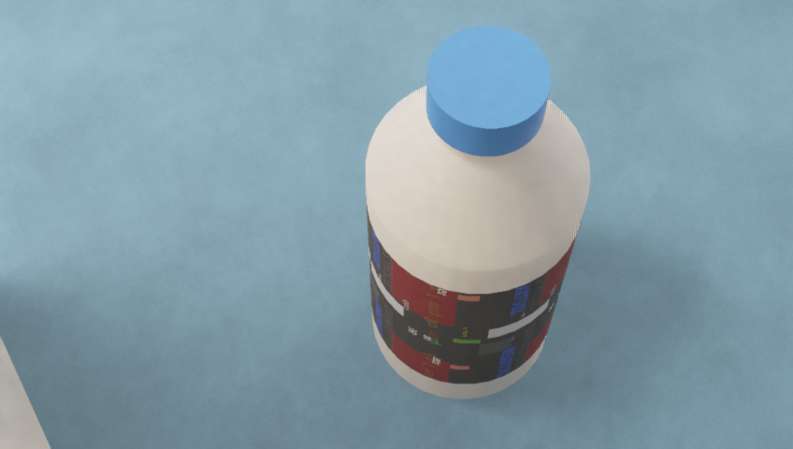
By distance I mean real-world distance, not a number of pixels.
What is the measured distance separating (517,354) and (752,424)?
8.8 centimetres

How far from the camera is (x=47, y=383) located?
401 millimetres

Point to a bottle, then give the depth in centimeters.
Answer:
(472, 215), 29.9 centimeters

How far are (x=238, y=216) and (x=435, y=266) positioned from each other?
13.9 centimetres

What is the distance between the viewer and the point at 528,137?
0.286m

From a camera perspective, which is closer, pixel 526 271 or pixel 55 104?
pixel 526 271

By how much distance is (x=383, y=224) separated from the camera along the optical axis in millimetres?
314

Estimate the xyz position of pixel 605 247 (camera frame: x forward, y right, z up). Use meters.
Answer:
(0.425, 0.076, -0.008)

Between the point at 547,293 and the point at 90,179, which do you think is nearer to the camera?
the point at 547,293

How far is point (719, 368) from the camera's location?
0.403 meters

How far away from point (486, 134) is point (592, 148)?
0.574ft

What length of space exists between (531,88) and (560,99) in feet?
0.582

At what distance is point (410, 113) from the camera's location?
1.011ft

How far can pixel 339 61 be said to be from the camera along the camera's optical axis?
1.518 ft

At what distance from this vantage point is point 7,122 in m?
0.450

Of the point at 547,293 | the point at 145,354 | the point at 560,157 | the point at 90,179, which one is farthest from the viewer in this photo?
the point at 90,179

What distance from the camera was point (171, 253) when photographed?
424 millimetres

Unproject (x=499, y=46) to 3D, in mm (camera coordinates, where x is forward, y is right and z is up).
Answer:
(286, 25, 43)
